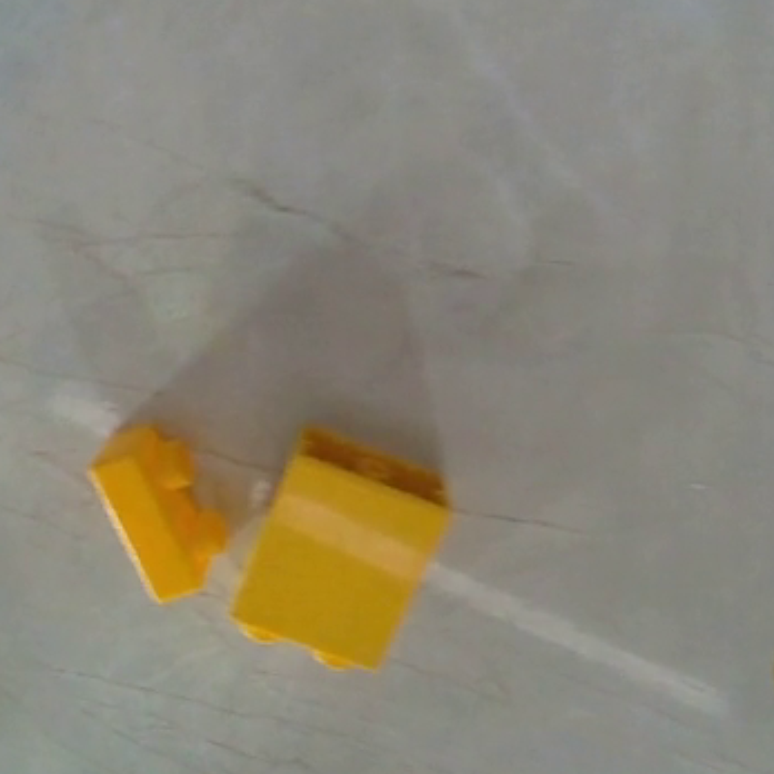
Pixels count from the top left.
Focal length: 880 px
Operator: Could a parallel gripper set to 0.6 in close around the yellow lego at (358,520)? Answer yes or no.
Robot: No.
